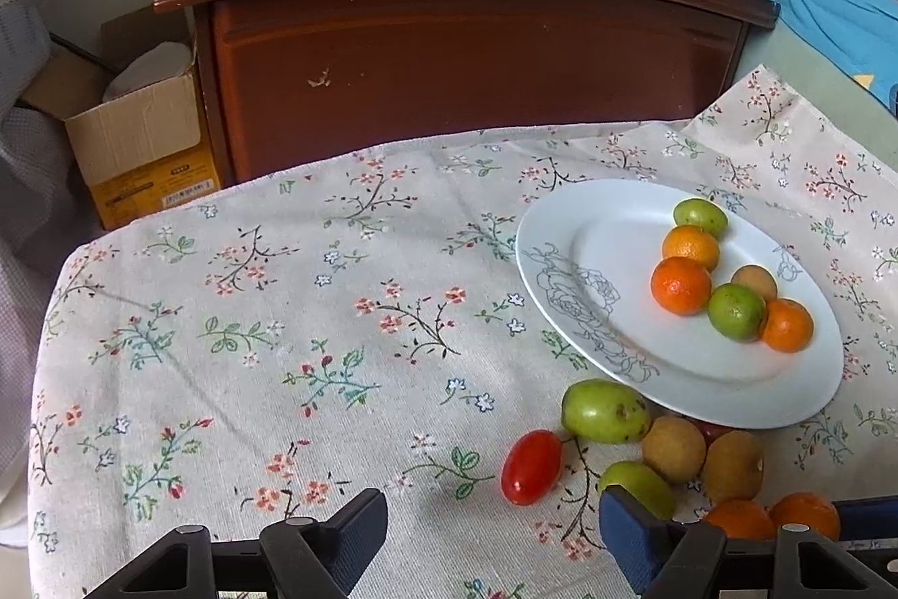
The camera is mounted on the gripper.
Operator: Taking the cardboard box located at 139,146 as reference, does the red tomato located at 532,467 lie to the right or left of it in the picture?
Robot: right
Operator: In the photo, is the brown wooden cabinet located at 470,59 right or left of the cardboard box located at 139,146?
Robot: right
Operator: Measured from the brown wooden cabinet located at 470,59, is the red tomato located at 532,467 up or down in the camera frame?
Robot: down
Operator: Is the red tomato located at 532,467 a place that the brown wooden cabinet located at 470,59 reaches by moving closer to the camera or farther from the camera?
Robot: closer
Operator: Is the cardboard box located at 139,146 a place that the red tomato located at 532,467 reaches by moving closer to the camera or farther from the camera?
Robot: farther
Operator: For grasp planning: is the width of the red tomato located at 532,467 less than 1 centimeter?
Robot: no
